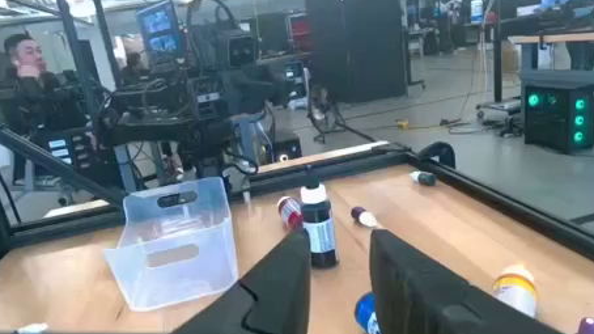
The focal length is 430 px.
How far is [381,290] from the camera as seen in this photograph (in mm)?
90

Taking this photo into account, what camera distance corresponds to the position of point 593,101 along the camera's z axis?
3064 millimetres

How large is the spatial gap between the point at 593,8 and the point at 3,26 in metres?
4.570

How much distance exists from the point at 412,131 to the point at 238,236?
3909mm

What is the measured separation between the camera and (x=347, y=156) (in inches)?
33.39

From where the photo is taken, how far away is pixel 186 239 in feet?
1.471

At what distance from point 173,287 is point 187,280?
17mm

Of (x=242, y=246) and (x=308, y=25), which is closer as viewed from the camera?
(x=242, y=246)

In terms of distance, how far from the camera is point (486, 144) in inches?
144.91

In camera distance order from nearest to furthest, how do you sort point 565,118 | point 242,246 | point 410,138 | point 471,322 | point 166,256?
point 471,322 < point 166,256 < point 242,246 < point 565,118 < point 410,138

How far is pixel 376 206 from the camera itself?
0.635 meters

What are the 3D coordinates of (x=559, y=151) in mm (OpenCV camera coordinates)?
(2056, -122, 3234)

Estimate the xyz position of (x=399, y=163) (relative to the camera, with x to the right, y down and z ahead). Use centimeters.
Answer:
(19.8, -0.7, 80.5)

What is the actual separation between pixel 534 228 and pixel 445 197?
151mm

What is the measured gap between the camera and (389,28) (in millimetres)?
4706

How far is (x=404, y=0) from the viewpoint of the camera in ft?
15.365

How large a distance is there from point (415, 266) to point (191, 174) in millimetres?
708

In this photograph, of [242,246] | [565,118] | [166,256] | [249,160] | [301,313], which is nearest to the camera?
[301,313]

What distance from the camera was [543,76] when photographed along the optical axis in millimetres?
3369

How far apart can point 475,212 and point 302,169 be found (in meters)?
0.345

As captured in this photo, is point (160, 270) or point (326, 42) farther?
point (326, 42)

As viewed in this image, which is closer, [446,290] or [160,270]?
[446,290]

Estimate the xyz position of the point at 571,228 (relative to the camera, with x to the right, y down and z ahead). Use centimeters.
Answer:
(30.1, 6.8, 44.9)
